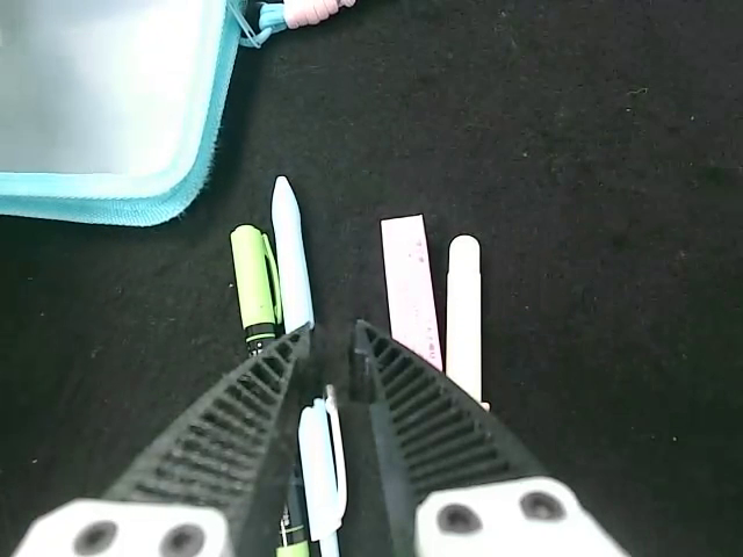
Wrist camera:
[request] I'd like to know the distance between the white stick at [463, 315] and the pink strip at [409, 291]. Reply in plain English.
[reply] About 2.2 centimetres, straight-line.
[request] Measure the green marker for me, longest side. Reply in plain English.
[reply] That's around 4.6 centimetres.
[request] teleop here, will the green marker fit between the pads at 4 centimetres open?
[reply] yes
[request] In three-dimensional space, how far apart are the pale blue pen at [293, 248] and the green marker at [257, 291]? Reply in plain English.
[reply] Approximately 2.2 centimetres.
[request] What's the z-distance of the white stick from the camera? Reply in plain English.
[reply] 19.5 centimetres or so.
